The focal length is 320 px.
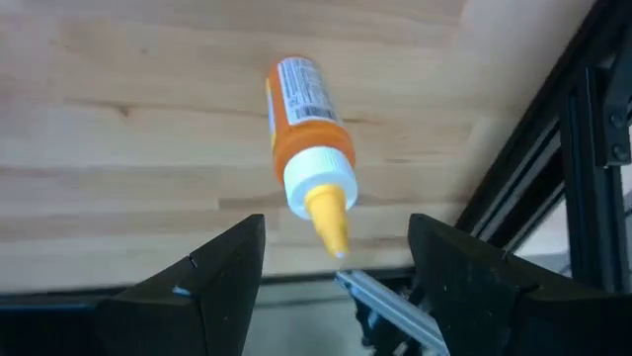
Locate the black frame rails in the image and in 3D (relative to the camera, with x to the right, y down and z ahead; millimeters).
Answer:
(553,159), at (191, -14, 255)

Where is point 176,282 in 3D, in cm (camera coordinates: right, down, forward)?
(-2.7, 2.0, 6.3)

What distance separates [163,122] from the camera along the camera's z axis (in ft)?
0.639

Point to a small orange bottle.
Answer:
(301,110)

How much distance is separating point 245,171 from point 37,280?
21.9 centimetres

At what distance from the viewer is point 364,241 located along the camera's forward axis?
313 mm

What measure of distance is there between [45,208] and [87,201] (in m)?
0.029

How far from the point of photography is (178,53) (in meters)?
0.170

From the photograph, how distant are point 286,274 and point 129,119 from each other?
0.209 metres

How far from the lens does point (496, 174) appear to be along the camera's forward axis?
278 millimetres

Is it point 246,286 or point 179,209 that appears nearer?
point 246,286

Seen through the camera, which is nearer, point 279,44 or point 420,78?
point 279,44

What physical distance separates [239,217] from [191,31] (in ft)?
0.472

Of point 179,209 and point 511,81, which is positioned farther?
point 179,209

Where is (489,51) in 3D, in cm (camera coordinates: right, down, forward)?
(10.7, -7.7, 19.6)

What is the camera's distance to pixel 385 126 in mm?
223

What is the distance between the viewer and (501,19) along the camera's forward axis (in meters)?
0.183

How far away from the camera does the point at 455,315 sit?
81mm

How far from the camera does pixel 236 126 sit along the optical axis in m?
0.204
